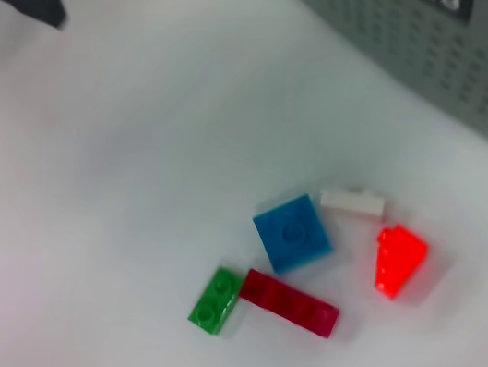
| the bright red wedge maximum length | 30 millimetres |
| estimated width of the bright red wedge | 21 millimetres |
| the dark red bar depth estimate | 276 millimetres |
| 3D distance between the blue square at (292, 232) and the bright red wedge at (398, 258) | 54 millimetres |
| camera range to the blue square | 283 millimetres |
